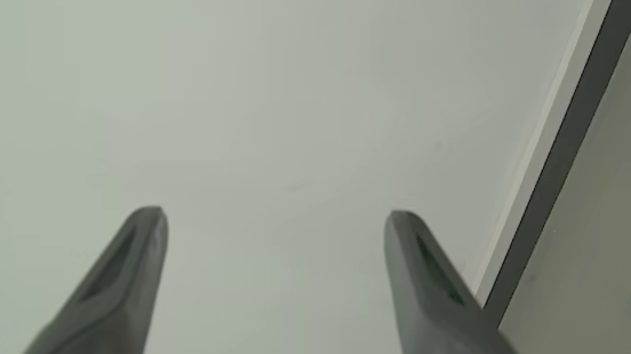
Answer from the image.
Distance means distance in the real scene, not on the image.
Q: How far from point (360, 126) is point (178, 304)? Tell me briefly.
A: roughly 14.8 inches
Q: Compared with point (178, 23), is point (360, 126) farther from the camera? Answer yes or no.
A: yes
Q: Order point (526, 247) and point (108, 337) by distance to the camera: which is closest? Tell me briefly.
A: Point (108, 337) is the nearer one.
